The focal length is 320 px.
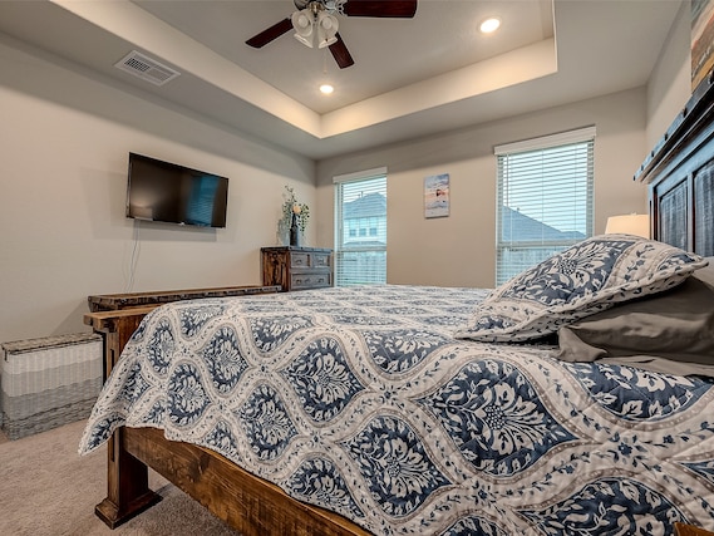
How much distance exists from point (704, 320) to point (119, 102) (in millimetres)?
3953

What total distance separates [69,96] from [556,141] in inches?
174

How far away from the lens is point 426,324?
42.6 inches

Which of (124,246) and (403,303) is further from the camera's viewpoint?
(124,246)

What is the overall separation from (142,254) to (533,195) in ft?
13.2

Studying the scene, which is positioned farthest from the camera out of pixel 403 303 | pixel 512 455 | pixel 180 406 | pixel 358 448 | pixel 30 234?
pixel 30 234

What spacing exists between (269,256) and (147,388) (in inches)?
117

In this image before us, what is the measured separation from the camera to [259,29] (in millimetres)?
2785

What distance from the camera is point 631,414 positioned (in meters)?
0.54

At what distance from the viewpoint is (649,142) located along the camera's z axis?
280 cm

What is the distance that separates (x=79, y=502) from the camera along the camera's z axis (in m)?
1.48

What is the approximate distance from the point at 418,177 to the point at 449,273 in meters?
1.29

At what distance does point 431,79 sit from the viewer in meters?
3.39

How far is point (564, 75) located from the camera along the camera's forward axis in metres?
2.78

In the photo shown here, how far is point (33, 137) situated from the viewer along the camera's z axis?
2.44 m

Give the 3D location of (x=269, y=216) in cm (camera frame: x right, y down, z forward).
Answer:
(-116, -68, 429)

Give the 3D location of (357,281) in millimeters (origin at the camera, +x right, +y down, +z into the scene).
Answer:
(4, 203, 4801)

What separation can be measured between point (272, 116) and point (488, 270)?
2987mm

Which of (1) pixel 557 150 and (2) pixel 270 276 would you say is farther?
(2) pixel 270 276

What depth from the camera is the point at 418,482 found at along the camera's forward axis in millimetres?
710

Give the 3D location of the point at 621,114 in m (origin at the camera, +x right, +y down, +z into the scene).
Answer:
(2.51, -1.45, 3.01)

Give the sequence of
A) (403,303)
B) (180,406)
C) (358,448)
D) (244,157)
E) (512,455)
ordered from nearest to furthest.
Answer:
1. (512,455)
2. (358,448)
3. (180,406)
4. (403,303)
5. (244,157)

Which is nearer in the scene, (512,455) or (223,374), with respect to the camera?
(512,455)
